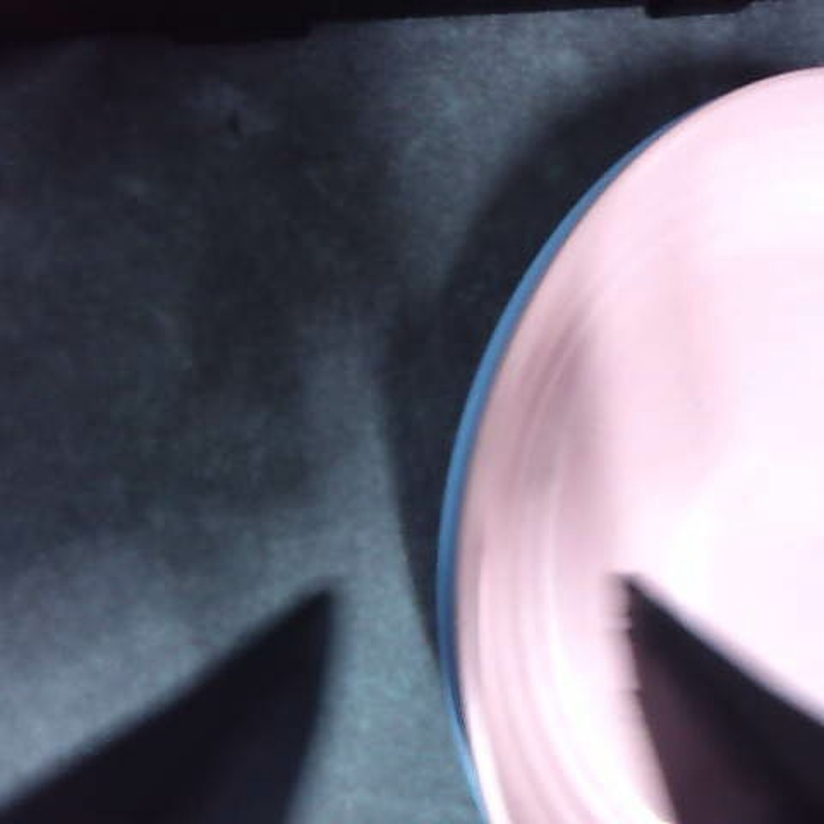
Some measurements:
the pink plate located at (776, 431) ahead of fingertips along the gripper's axis (inches):
2.6
shift to point the fingers at the pink plate located at (776, 431) (inches; positive means right and up):
2.7, 0.1
